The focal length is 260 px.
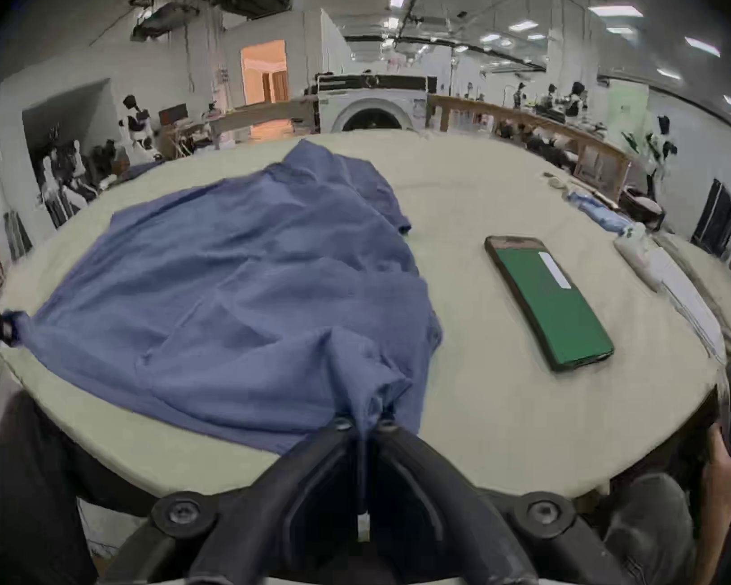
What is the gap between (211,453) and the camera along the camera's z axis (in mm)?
117

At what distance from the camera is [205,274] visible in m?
0.241

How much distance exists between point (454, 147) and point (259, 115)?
127.4cm

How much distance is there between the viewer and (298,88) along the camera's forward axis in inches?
178.70

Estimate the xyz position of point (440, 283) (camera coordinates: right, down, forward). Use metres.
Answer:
(0.065, -0.008, 0.216)

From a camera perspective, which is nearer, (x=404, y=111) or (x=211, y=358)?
(x=211, y=358)

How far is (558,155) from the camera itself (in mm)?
2693

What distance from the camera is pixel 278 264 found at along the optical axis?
0.235 meters

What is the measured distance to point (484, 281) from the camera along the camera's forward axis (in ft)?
0.716

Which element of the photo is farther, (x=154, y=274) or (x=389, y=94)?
(x=389, y=94)

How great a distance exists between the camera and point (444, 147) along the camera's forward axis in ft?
2.063

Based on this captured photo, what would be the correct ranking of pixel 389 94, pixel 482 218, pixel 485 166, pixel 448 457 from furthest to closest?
pixel 389 94 > pixel 485 166 > pixel 482 218 > pixel 448 457

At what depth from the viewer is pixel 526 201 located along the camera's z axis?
36.6cm

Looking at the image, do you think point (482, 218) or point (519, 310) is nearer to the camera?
point (519, 310)

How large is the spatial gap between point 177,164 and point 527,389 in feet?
4.177

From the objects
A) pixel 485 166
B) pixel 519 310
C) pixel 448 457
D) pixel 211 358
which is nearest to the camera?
pixel 448 457

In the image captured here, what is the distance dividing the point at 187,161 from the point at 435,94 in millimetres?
1264

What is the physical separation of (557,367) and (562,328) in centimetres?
3.7

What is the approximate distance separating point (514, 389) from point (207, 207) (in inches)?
17.12

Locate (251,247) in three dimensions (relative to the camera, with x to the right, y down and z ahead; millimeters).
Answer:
(-123, -49, 257)

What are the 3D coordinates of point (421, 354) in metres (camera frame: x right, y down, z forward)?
(0.035, 0.038, 0.153)

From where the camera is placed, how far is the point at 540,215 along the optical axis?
0.331 meters

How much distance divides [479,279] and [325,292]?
139 millimetres
